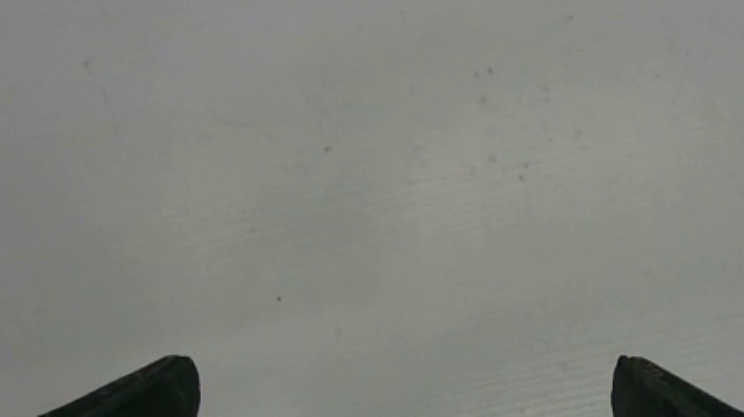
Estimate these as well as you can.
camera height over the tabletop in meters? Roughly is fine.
~0.35 m
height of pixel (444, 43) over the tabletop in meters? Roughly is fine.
~0.00 m
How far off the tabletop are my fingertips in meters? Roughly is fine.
~0.20 m
